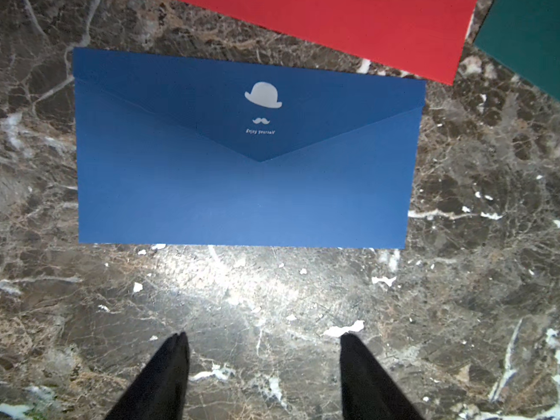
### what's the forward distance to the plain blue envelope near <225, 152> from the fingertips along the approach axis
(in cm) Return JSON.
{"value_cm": 11.1}

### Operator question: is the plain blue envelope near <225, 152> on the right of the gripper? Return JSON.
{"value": false}

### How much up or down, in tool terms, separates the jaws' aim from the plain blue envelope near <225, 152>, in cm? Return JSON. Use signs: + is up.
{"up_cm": 2.1}

